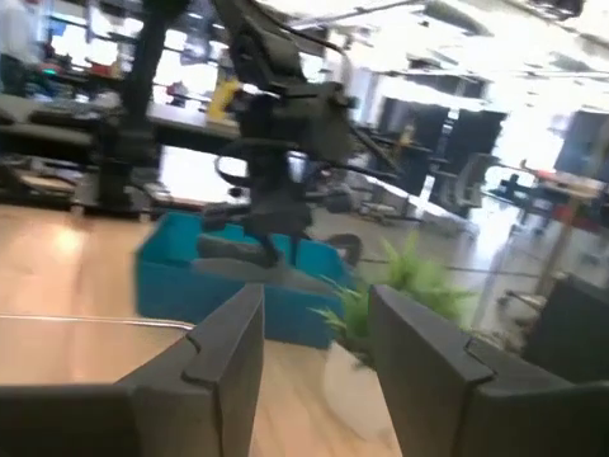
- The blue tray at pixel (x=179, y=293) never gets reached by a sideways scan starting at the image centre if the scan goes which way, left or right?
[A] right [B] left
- [A]
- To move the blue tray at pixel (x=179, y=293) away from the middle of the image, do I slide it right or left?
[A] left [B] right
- [A]
